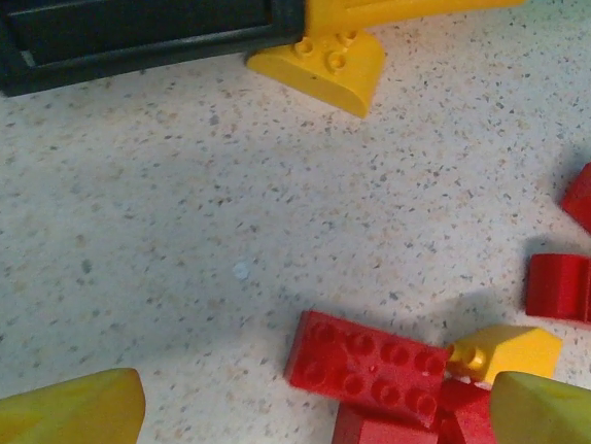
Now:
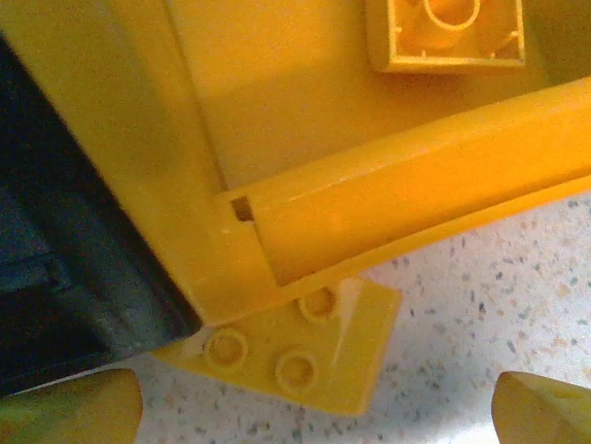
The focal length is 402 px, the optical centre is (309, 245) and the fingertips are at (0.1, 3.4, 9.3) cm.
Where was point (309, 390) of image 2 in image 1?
[342, 69]
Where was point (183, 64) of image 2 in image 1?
out of view
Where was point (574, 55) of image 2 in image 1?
out of view
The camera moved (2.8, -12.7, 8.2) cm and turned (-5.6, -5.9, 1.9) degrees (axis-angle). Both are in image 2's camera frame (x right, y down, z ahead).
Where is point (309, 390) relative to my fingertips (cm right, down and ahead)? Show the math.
Same point in image 1: (342, 69)
Lens distortion: small
Without the rotation = (342, 69) rotated by (5.6, 5.9, -1.9) degrees = (380, 15)
Disparity in y = 15 − 390 = -375 px
Pixels from centre = 15 − 245 = -230 px
Depth = (focal length × move down − pixels from centre × move ahead) ÷ disparity = (402 × (-12.7) − (-230) × 8.2) ÷ (-375) = (-5105.4 − (-1886)) ÷ (-375) = -3219.4 ÷ (-375) = 8.6 cm
Right of the camera = (x − centre x) × depth ÷ focal length = (309 − 309) × 8.6 ÷ 402 = 0.0 cm
Down from the camera = (y − centre y) × depth ÷ focal length = (390 − 245) × 8.6 ÷ 402 = 3.1 cm
From the fingertips = (right, down, depth) − fingertips = (0.0, 3.1, 8.6) − (0.1, 3.4, 9.3) = (-0.1, -0.3, -0.7) cm
Between the fingers? yes
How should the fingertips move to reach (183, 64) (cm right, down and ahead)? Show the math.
Same point in image 1: out of view, so can't triangulate
Estimated depth ≈ 10.0 cm
Right of the camera = (x − centre x) × depth ÷ focal length = (183 − 309) × 10.0 ÷ 402 = -3.1 cm
Down from the camera = (y − centre y) × depth ÷ focal length = (64 − 245) × 10.0 ÷ 402 = -4.5 cm
From the fingertips = (right, down, depth) − fingertips = (-3.1, -4.5, 10.0) − (0.1, 3.4, 9.3) = (-3.2, -7.9, 0.7) cm
Between the fingers? no
